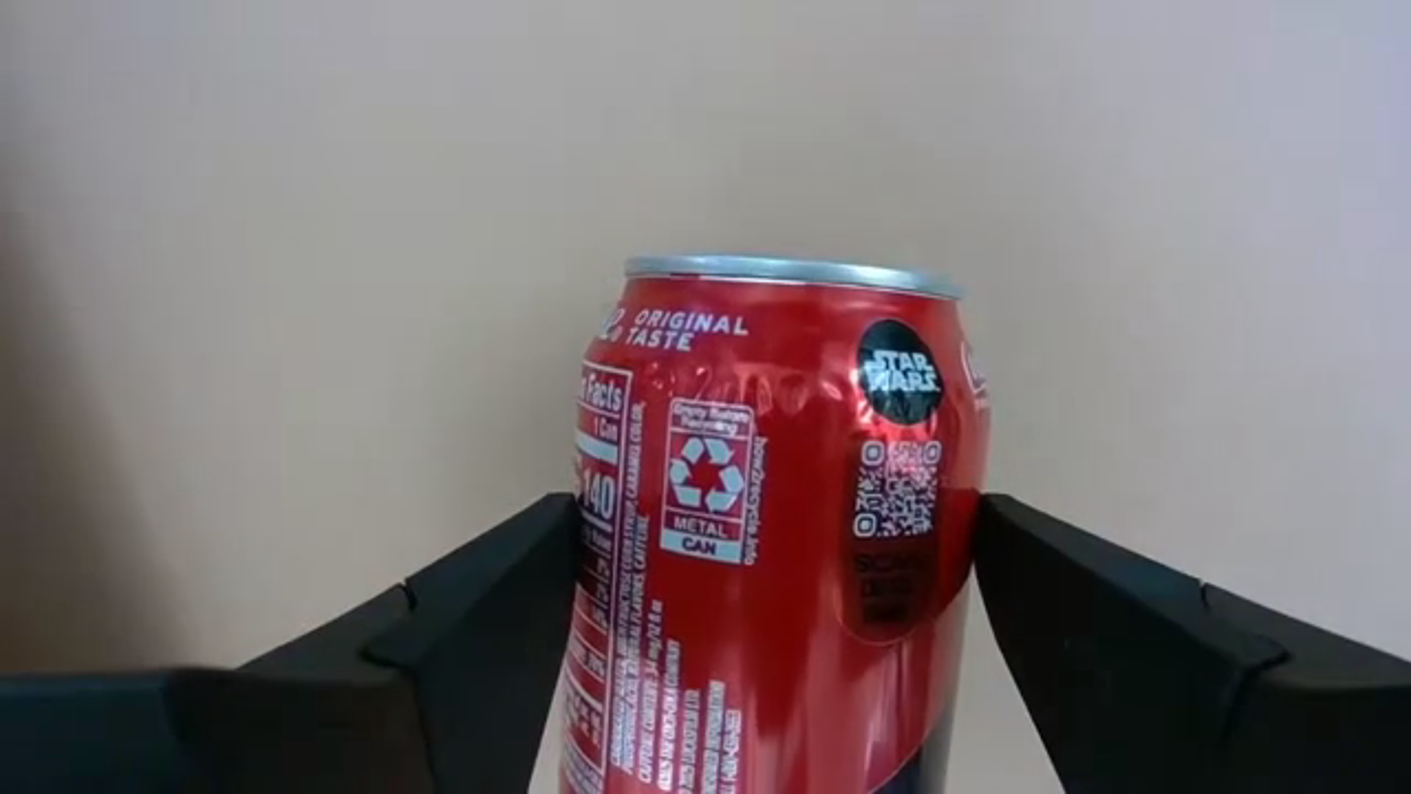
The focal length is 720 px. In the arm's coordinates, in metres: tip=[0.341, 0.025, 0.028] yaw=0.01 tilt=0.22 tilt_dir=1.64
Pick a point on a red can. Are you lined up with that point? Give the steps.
Red can: at (785, 406)
Going straight down, the gripper lands at: (778, 527)
Gap right in the picture ≈ -0.001 m
Gap up in the picture ≈ 0.022 m
Picture right, in the arm's axes = (cos(yaw), sin(yaw)) = (cos(0.01), sin(0.01)) = (1.000, 0.010)
Picture up, in the arm's axes = (-sin(yaw), cos(yaw)) = (-0.010, 1.000)
Move = gap right × picture right + gap up × picture up = -0.001 × (1.000, 0.010) + 0.022 × (-0.010, 1.000) = (-0.001, 0.022) m
Target = tip + move = (0.341, 0.025) + (-0.001, 0.022) = (0.340, 0.047) m
Distance to move = √((-0.001)² + 0.022²) = 0.022 m
Lined up (within 0.02 m)? 0.022 ≥ 0.02, so no
